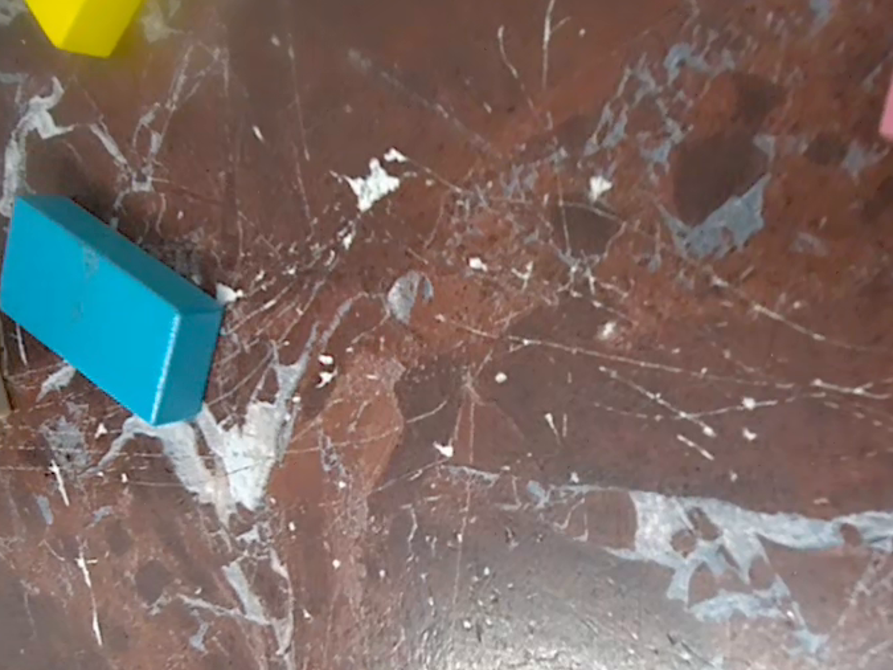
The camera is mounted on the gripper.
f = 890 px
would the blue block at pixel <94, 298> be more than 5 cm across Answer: no
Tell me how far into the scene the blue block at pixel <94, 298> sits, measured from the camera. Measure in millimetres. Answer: 214 mm
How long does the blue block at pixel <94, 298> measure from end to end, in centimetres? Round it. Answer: 6 cm
